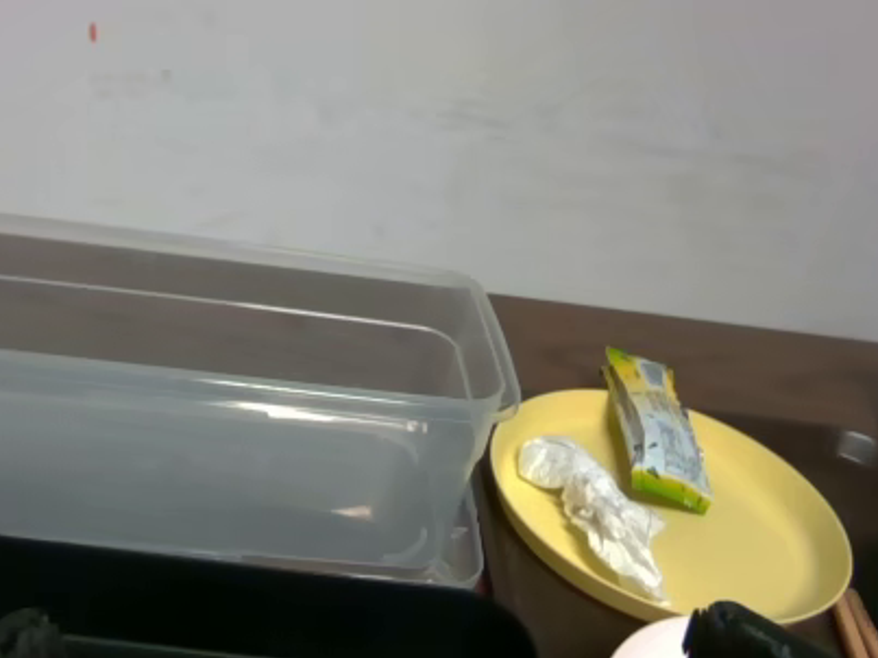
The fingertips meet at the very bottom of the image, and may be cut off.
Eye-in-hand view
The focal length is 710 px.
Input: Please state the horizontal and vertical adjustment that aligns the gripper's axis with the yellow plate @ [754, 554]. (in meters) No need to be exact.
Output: 0.20 meters right / 0.16 meters down.
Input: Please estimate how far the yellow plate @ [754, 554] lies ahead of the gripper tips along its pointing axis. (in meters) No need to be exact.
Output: 0.22 meters.
